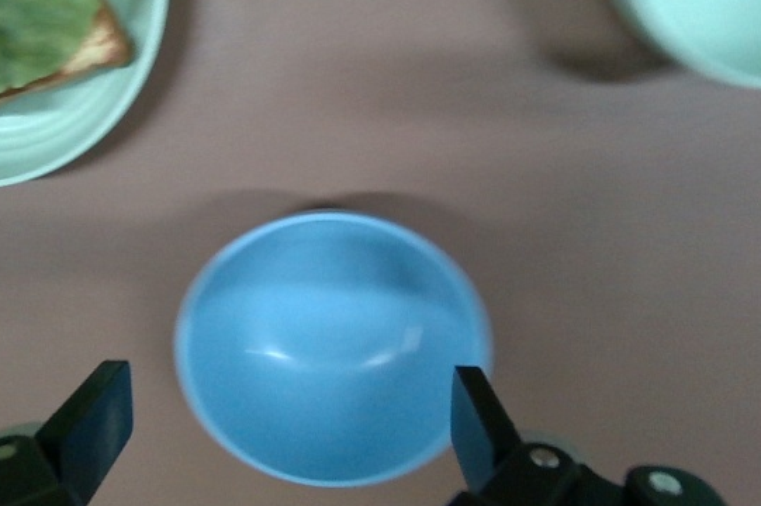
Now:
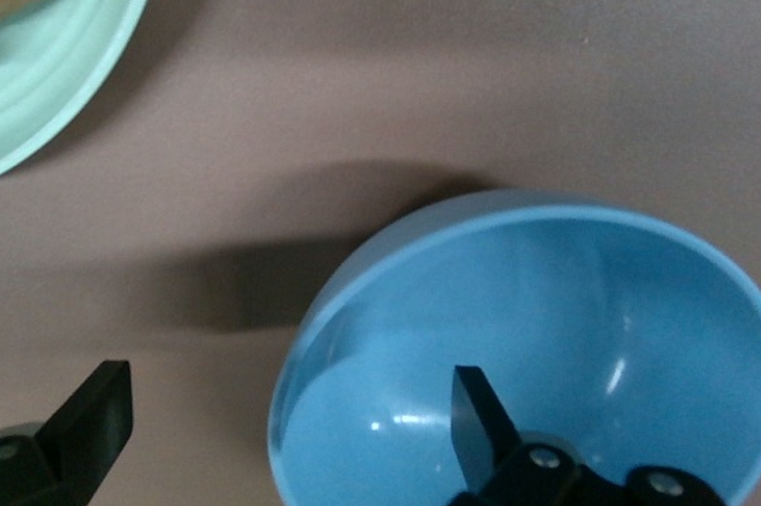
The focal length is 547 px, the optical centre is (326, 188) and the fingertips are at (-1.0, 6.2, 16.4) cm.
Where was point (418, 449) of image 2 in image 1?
[277, 376]
